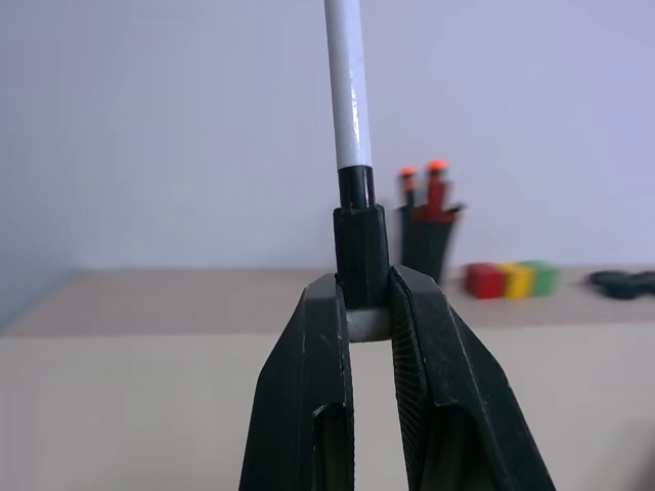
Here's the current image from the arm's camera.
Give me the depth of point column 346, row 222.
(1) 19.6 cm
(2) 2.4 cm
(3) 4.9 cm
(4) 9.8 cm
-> 4
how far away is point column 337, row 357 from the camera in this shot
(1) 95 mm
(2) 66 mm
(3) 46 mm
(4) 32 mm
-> 2
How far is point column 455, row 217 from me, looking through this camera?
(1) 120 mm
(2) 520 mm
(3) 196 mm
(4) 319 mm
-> 2
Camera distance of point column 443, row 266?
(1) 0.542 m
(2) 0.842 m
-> 1
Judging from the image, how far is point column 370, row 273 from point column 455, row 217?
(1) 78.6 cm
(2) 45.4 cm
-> 2
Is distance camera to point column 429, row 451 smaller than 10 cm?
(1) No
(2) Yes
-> 2
